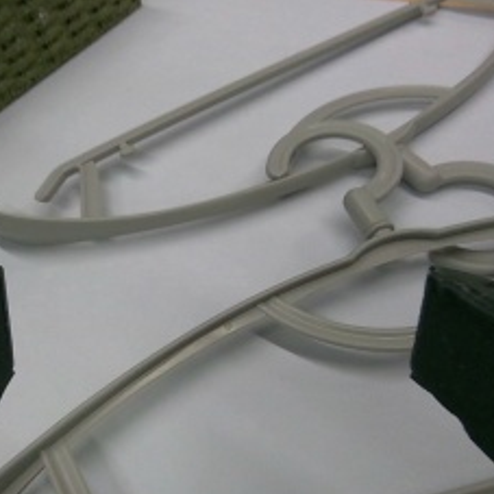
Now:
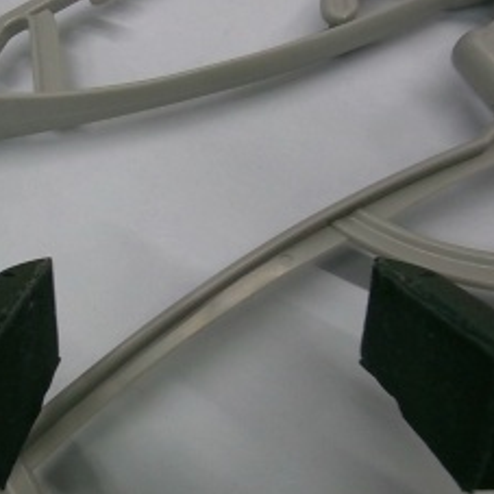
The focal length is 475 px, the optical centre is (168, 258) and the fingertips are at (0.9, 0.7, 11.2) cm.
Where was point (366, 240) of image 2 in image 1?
[278, 317]
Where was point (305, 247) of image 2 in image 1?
[240, 319]
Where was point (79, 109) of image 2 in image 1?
[107, 229]
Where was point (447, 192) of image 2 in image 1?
[337, 288]
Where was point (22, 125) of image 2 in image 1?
[71, 236]
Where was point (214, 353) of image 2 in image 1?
[184, 385]
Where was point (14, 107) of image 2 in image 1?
[67, 226]
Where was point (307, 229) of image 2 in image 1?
[241, 308]
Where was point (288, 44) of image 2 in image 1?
[243, 191]
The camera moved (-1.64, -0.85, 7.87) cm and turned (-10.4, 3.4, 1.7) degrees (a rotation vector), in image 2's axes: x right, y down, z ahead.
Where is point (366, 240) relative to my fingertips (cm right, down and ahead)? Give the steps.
Same point in image 1: (278, 317)
Lens distortion: small
Without the rotation = (278, 317) rotated by (10.4, -3.4, -1.7) degrees = (248, 227)
Disparity in x = 248 - 366 = -118 px
Pixels from centre = 248 - 168 = 80 px
Depth = (focal length * move right - pixels from centre * move ahead) / disparity = (475 * (-1.64) - 80 * 7.87) / (-118) = (-779 - 629.6) / (-118) = -1408.6 / (-118) = 11.9 cm
Right of the camera = (x - centre x) * depth / focal length = (366 - 168) * 11.9 / 475 = 5.0 cm
Down from the camera = (y - centre y) * depth / focal length = (240 - 258) * 11.9 / 475 = -0.5 cm
From the fingertips = (right, down, depth) - fingertips = (5.0, -0.5, 11.9) - (0.9, 0.7, 11.2) = (4.1, -1.2, 0.7) cm
Between the fingers? maybe
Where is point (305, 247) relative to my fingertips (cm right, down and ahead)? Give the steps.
Same point in image 1: (240, 319)
Lens distortion: small
Without the rotation = (240, 319) rotated by (10.4, -3.4, -1.7) degrees = (211, 231)
Disparity in x = 211 - 305 = -94 px
Pixels from centre = 211 - 168 = 43 px
Depth = (focal length * move right - pixels from centre * move ahead) / disparity = (475 * (-1.64) - 43 * 7.87) / (-94) = (-779 - 338.41) / (-94) = -1117.41 / (-94) = 11.9 cm
Right of the camera = (x - centre x) * depth / focal length = (305 - 168) * 11.9 / 475 = 3.4 cm
Down from the camera = (y - centre y) * depth / focal length = (247 - 258) * 11.9 / 475 = -0.3 cm
From the fingertips = (right, down, depth) - fingertips = (3.4, -0.3, 11.9) - (0.9, 0.7, 11.2) = (2.5, -1.0, 0.7) cm
Between the fingers? maybe
